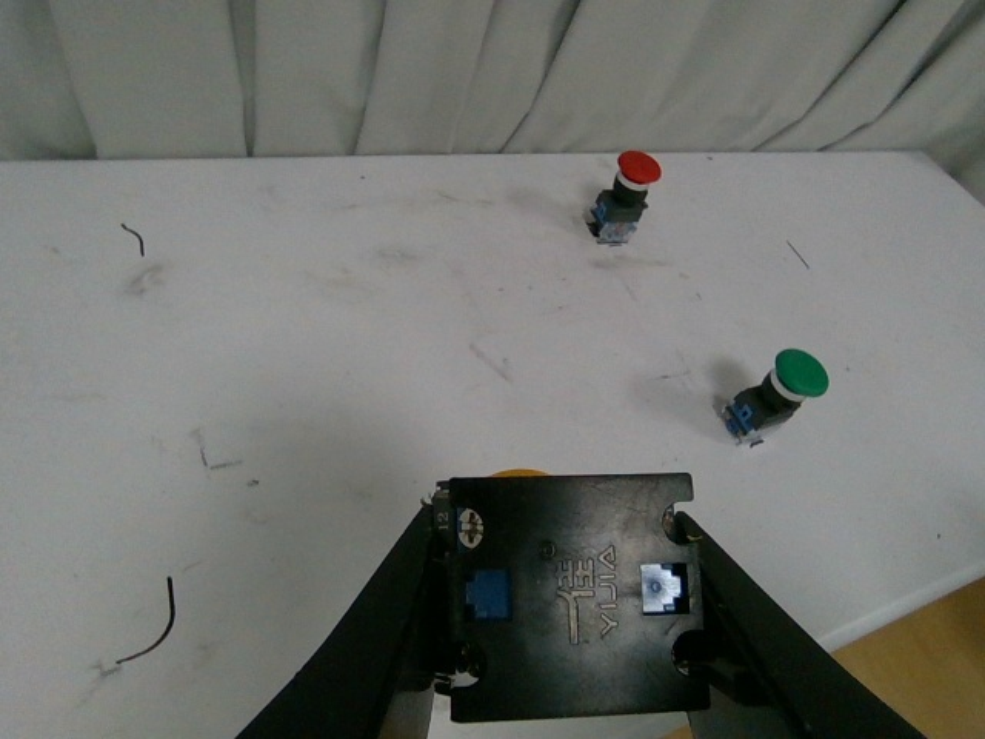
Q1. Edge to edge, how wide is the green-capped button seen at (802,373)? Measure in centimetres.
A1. 3.7 centimetres

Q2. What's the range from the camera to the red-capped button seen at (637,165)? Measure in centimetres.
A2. 49.8 centimetres

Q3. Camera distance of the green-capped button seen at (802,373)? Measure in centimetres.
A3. 41.1 centimetres

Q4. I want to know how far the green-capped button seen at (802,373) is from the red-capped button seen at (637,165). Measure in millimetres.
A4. 211 millimetres

